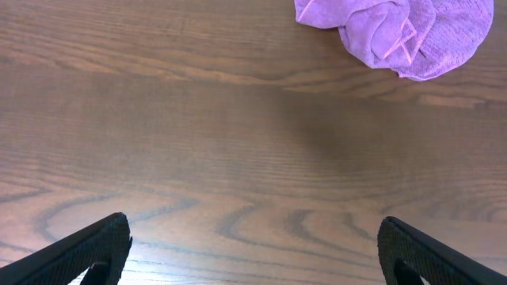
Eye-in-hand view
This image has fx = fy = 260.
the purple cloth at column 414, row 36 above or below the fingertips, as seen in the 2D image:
Above.
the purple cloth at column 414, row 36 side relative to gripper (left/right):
Right.
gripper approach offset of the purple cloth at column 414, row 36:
0.364 m.
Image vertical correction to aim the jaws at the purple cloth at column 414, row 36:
Up.
